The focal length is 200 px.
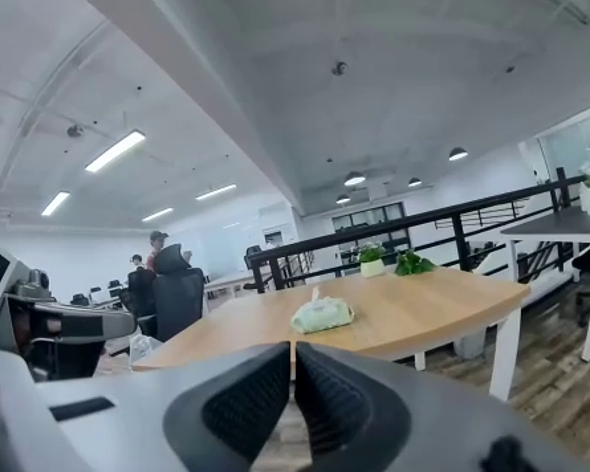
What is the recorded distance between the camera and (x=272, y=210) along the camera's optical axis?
598.8 centimetres

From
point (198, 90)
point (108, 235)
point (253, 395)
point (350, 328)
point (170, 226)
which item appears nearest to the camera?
point (253, 395)

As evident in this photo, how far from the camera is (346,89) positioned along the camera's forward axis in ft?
10.20

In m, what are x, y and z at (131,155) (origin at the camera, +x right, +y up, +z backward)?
(-3.509, 1.777, -3.476)

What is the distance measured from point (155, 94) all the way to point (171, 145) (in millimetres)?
1499

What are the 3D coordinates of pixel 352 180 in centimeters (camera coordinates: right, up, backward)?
(139.6, 135.6, -475.1)

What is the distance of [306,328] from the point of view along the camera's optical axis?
527 mm

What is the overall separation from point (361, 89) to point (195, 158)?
406.3cm

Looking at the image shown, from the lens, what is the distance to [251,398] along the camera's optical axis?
0.07 meters

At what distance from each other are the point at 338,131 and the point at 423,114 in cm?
217.1

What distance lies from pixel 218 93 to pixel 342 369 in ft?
5.61

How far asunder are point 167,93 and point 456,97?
5733 millimetres

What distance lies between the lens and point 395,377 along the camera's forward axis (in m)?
0.06

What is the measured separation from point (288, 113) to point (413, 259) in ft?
12.05

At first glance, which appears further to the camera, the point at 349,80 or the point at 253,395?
the point at 349,80

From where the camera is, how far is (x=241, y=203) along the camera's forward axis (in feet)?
19.72

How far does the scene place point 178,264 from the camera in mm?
1176

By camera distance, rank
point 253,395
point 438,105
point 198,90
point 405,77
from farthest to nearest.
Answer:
point 438,105 → point 405,77 → point 198,90 → point 253,395

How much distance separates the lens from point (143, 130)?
2.99m

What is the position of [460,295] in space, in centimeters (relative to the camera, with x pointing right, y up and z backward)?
(49.2, -16.9, -48.1)

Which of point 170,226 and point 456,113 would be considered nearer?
point 456,113

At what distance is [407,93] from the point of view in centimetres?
330.0

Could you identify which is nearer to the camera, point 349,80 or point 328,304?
point 328,304
